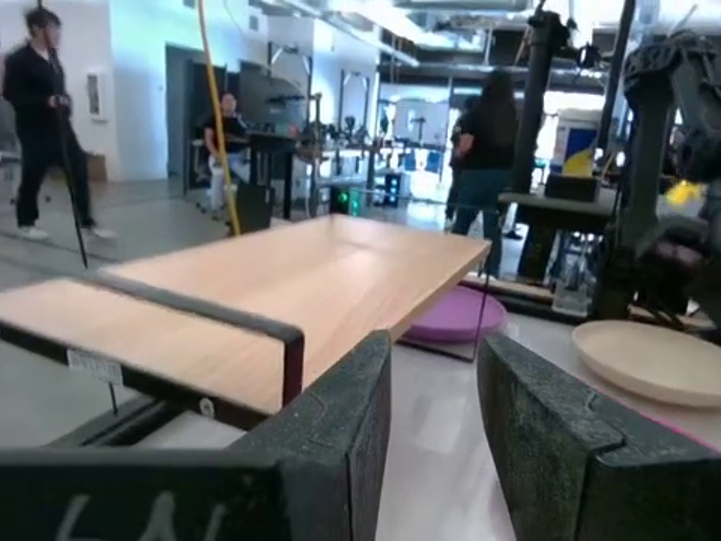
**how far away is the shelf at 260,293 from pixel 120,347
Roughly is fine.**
The vector from pixel 120,347 to the shelf at 260,293 has a length of 4 in.

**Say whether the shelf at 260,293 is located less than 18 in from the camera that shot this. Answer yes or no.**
yes

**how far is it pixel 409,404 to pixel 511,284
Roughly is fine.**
In the real scene, pixel 409,404 and pixel 511,284 are separated by 17 in, point to point.

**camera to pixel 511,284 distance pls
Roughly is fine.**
From the lens, pixel 511,284 is about 33 in away.

